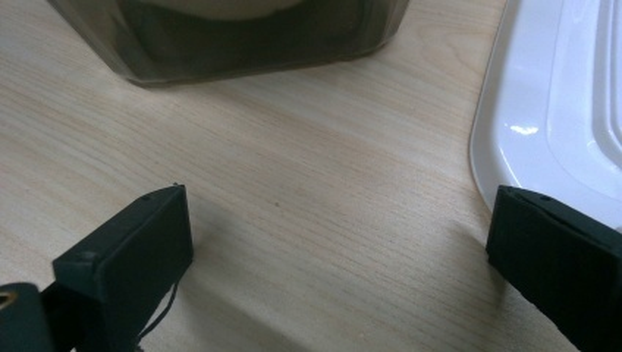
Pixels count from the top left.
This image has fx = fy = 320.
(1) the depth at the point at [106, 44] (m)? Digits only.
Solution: 0.105
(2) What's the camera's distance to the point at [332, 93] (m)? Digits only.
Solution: 0.128
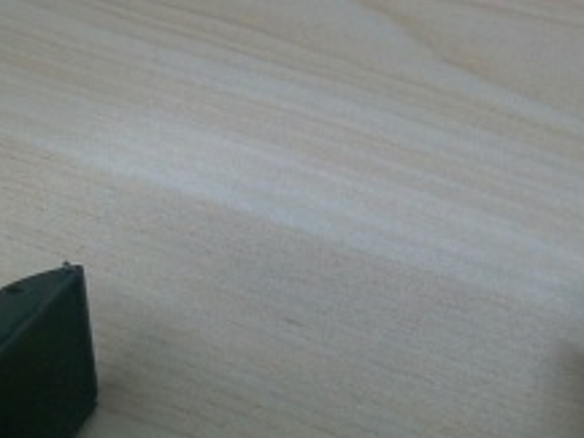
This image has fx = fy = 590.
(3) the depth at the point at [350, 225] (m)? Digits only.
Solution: 0.115
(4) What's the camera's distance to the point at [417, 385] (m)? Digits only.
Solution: 0.099
